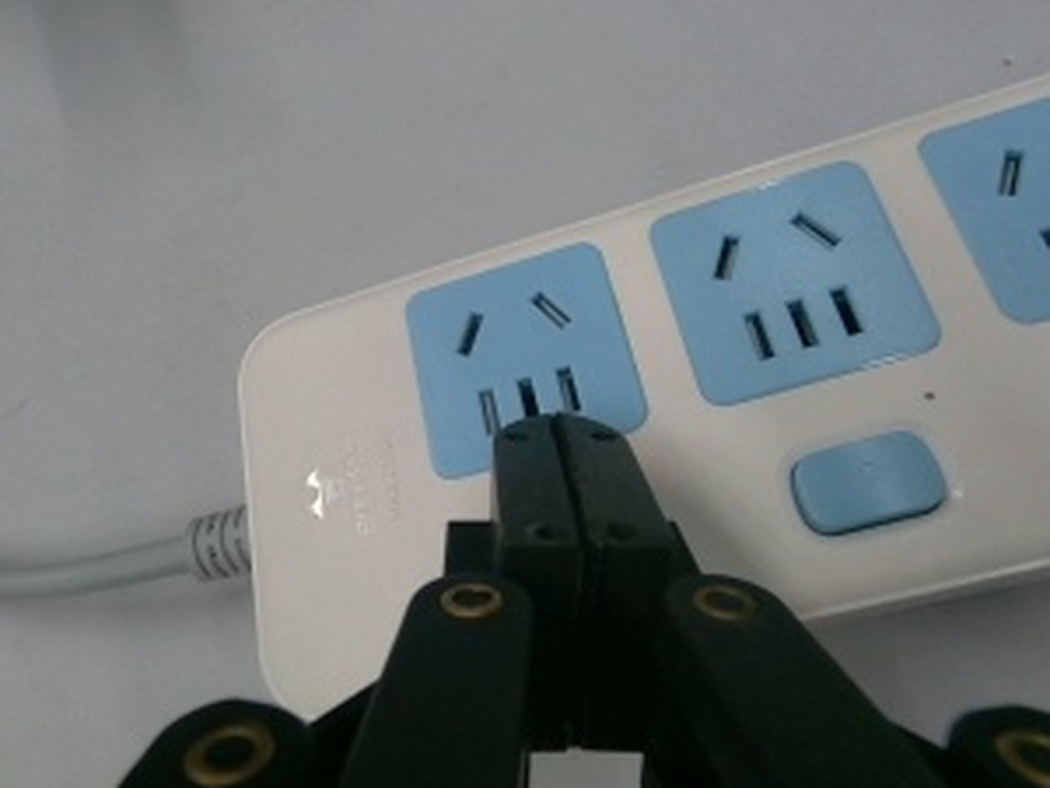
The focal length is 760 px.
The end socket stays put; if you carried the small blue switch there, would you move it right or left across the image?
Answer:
Left.
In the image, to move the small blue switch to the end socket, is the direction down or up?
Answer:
Up.
